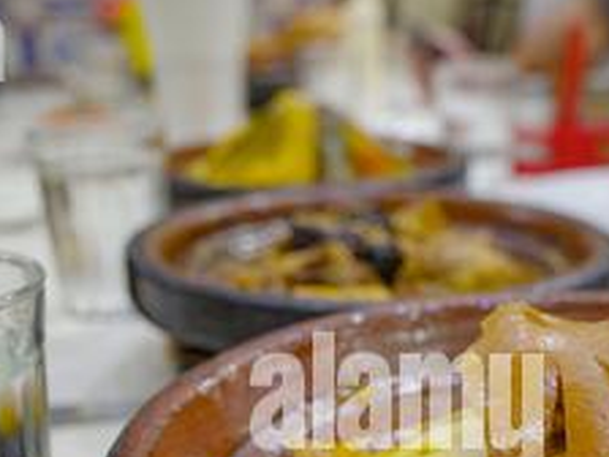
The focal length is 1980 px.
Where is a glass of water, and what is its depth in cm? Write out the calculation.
Pixel: (96, 205)
Endpoints: (93, 316), (99, 121)
Size in pixels = √((99 − 93)² + (316 − 121)²) = 195 px
Real size ≈ 9.1 cm
Distance from the camera = focal length × real size / size in pixels = 1980 × 9.1 / 195 = 92.4 cm
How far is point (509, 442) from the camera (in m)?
0.519
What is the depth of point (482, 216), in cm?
80.4
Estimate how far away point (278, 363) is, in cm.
59.9
